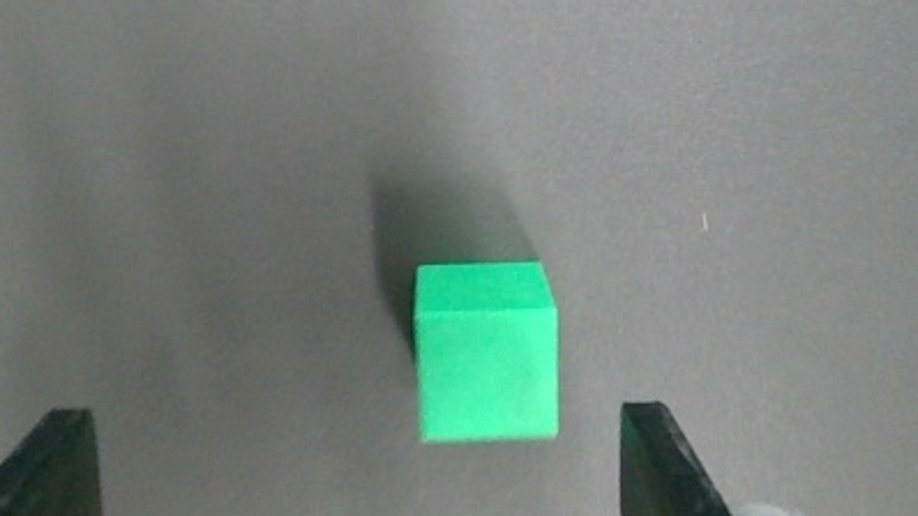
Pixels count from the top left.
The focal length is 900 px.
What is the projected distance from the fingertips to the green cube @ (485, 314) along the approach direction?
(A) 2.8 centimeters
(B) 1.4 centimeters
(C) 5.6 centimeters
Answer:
C
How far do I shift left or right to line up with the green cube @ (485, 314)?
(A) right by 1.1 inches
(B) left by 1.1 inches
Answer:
A
